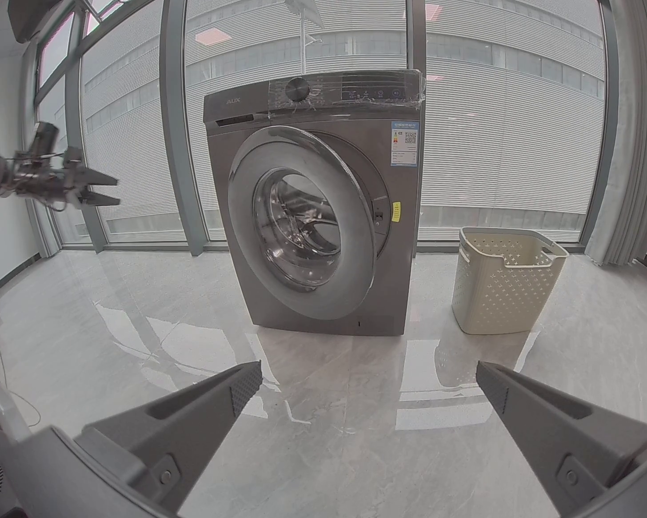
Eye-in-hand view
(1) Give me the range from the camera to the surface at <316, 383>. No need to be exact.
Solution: 0.67 meters.
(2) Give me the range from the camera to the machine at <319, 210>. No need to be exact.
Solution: 0.63 meters.
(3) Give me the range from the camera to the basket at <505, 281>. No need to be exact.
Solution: 0.59 meters.
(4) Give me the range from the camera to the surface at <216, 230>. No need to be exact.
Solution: 1.65 meters.
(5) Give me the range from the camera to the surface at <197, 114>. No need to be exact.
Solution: 1.26 meters.
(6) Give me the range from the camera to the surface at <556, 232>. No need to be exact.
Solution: 1.13 meters.
